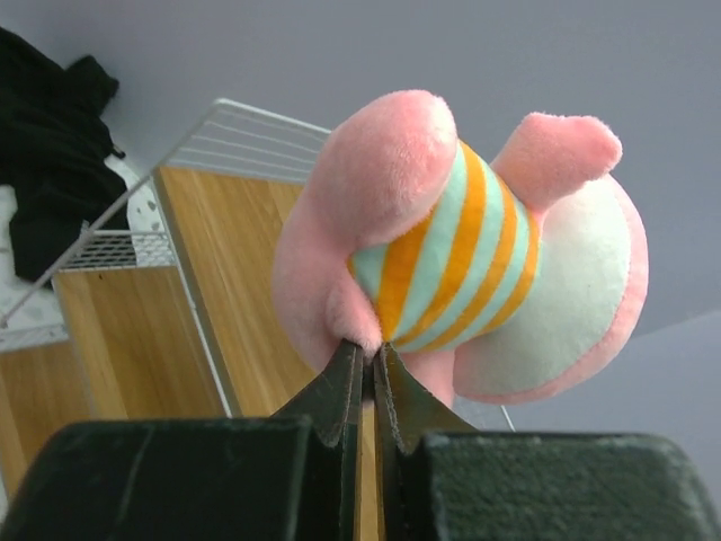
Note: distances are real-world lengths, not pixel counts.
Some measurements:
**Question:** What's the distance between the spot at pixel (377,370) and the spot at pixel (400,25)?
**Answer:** 23 inches

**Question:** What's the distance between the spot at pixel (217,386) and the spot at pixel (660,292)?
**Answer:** 28 inches

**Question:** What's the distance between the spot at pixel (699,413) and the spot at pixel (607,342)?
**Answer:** 25 inches

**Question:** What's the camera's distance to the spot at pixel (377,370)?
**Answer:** 4 inches

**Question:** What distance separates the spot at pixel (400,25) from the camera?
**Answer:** 23 inches

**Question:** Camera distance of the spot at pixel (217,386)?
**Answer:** 10 inches

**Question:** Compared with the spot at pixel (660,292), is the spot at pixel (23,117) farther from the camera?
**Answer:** no

